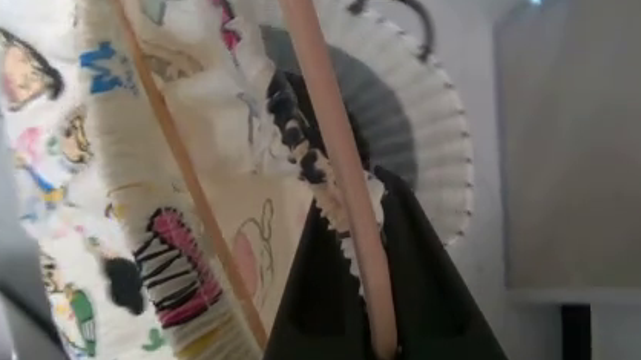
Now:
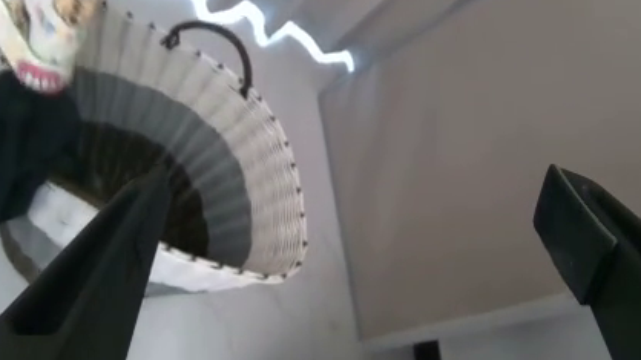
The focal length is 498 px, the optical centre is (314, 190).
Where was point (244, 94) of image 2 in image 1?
[423, 59]
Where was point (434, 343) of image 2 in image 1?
[585, 307]
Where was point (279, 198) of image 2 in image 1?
[448, 164]
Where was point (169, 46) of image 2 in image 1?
[354, 12]
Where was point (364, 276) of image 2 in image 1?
[520, 226]
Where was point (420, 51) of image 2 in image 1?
out of view
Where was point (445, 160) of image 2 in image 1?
[634, 116]
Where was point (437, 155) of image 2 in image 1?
[625, 110]
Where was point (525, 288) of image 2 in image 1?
out of view
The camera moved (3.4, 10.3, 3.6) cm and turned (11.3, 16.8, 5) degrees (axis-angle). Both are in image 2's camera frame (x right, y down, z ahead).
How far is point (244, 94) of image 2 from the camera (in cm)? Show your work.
Same point in image 1: (423, 59)
Lens distortion: small
With the camera's turn undone = (423, 59) rotated by (-11.3, -16.8, -5) degrees = (267, 160)
Shift in y = 160 − 94 = 66 px
Pixels from centre = 160 − 190 = -30 px
Depth = (focal length × move down − pixels from centre × move ahead) ÷ shift = (498 × 10.3 − (-30) × 3.6) ÷ 66 = (5129.4 − (-108)) ÷ 66 = 5237.4 ÷ 66 = 79.4 cm
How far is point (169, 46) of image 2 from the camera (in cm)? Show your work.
Same point in image 1: (354, 12)
Lens distortion: small
With the camera's turn undone = (354, 12) rotated by (-11.3, -16.8, -5) degrees = (196, 118)
Shift in y = 118 − 46 = 72 px
Pixels from centre = 118 − 190 = -72 px
Depth = (focal length × move down − pixels from centre × move ahead) ÷ shift = (498 × 10.3 − (-72) × 3.6) ÷ 72 = (5129.4 − (-259.2)) ÷ 72 = 5388.6 ÷ 72 = 74.8 cm
